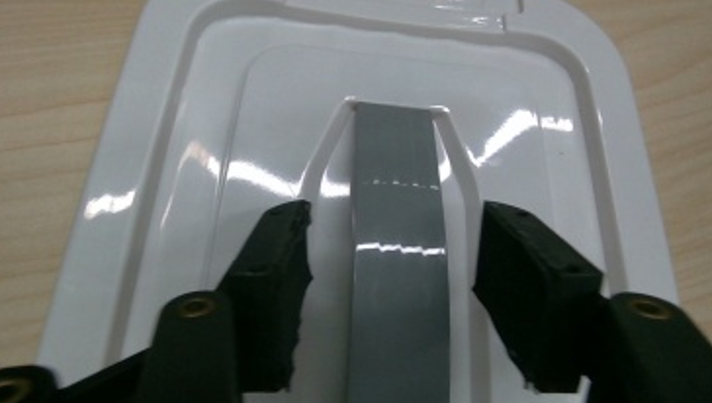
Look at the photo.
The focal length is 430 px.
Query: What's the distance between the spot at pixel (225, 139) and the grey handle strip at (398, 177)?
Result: 5.6 cm.
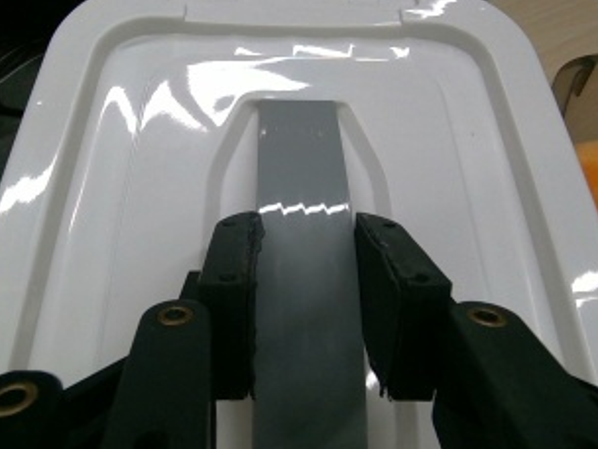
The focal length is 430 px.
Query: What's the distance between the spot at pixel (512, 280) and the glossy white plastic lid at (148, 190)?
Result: 9.8 cm.
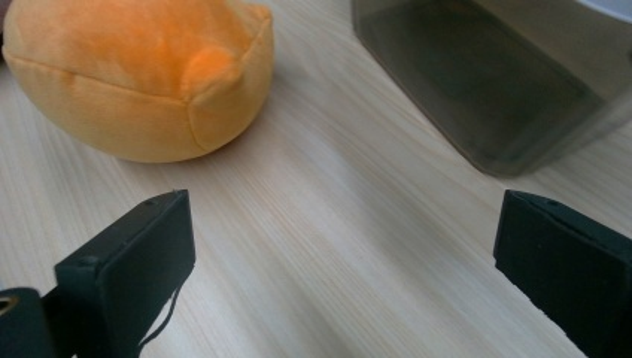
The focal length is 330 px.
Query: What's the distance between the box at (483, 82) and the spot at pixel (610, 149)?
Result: 12.4 cm.
